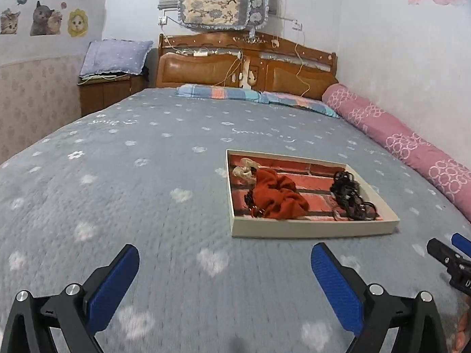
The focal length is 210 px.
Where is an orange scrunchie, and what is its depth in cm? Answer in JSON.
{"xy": [275, 195], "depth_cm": 28.4}
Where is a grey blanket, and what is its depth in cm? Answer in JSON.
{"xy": [220, 320], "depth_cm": 18.1}
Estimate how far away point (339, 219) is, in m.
0.340
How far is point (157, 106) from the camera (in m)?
1.037
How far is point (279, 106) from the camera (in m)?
1.409
